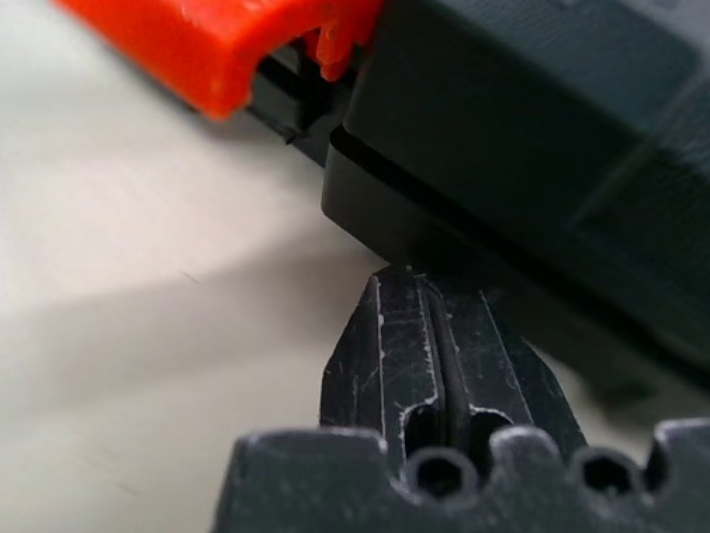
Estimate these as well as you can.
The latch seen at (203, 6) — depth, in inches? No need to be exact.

roughly 2 inches

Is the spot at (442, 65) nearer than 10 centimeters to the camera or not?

yes

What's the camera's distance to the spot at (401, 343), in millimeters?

roughly 67 millimeters

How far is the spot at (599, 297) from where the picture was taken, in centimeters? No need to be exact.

roughly 7 centimeters

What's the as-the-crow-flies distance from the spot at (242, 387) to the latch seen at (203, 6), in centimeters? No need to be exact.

roughly 6 centimeters

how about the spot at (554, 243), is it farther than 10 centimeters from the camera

no

